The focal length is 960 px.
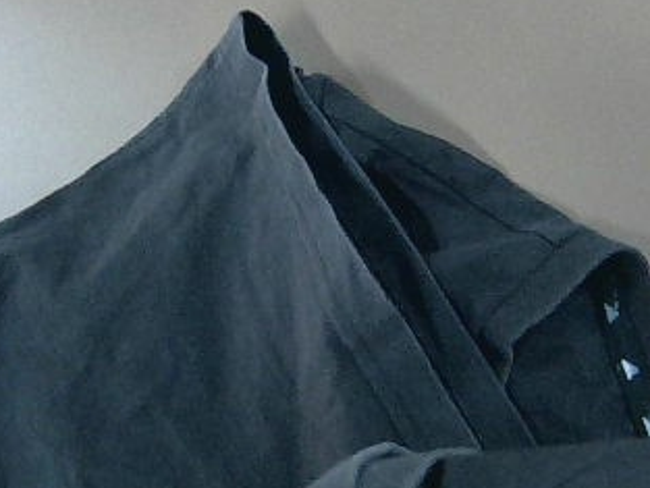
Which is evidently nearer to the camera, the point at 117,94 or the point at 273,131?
the point at 273,131

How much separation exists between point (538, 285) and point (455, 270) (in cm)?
2.9

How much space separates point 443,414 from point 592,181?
12.0 centimetres

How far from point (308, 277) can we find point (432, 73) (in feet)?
0.391

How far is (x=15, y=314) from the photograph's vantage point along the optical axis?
393 mm

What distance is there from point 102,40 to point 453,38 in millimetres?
171

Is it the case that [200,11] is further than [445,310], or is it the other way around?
[200,11]

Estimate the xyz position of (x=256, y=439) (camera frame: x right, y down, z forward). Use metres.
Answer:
(-0.023, 0.067, 0.326)

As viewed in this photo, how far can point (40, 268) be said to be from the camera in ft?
1.320

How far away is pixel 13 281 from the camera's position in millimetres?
401

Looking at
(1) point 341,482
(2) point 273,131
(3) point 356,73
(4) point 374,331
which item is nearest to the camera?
(1) point 341,482

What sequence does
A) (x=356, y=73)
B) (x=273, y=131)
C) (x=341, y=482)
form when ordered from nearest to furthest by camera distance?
(x=341, y=482)
(x=273, y=131)
(x=356, y=73)

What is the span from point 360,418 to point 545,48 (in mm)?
179

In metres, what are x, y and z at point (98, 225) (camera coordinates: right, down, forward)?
(-0.095, -0.008, 0.402)

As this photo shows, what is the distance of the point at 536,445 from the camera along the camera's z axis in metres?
0.297

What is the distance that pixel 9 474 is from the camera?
0.357 meters

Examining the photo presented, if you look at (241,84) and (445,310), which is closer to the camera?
(445,310)

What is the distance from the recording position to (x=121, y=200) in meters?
0.402

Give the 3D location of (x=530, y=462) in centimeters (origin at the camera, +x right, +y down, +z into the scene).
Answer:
(3.6, 3.9, 16.9)

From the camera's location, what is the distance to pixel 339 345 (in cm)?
31.8

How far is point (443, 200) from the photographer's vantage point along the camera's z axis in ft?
1.169

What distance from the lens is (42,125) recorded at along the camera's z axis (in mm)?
460

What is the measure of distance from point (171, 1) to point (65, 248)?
0.134 metres
